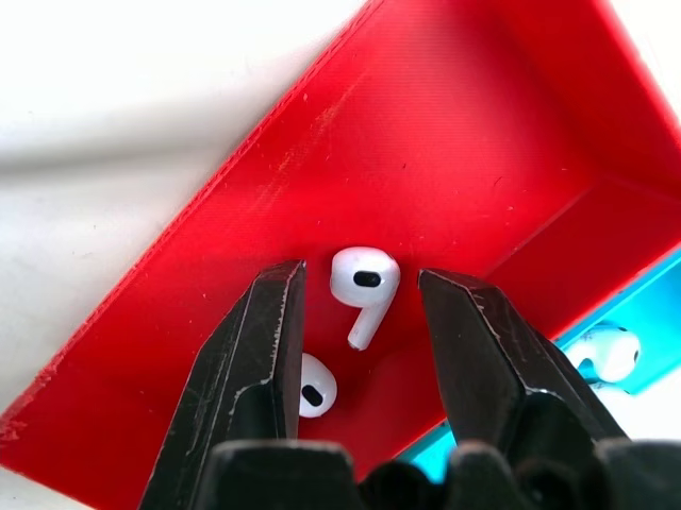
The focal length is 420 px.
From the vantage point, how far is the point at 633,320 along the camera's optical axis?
0.121 metres

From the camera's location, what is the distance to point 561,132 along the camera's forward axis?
98mm

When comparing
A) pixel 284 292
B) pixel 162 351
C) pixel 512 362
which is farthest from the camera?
pixel 162 351

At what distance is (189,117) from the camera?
0.092 meters

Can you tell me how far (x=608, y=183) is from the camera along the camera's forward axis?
0.101m

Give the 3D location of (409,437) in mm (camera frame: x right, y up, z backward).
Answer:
(18, -44, -100)

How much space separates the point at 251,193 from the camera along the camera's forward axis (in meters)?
0.098

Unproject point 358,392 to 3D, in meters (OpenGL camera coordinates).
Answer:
(0.006, -0.039, -0.120)

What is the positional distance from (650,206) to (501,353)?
0.054 m

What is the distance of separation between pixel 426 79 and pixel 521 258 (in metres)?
0.052

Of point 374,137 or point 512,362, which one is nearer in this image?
point 512,362

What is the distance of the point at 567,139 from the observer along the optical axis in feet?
0.323

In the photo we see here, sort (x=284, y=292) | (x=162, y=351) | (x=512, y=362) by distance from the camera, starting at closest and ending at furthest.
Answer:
1. (x=512, y=362)
2. (x=284, y=292)
3. (x=162, y=351)

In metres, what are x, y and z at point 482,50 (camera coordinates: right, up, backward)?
(0.031, 0.043, -0.088)

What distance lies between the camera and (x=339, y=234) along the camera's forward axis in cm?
10.4

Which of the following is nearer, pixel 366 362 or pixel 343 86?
pixel 343 86

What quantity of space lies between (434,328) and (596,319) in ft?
0.111

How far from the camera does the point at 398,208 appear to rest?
103 millimetres

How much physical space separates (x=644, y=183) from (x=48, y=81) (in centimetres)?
12.9

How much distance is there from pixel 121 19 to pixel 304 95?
39mm

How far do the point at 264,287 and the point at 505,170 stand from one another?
64 mm

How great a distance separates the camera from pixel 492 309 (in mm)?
77

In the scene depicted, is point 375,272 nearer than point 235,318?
No
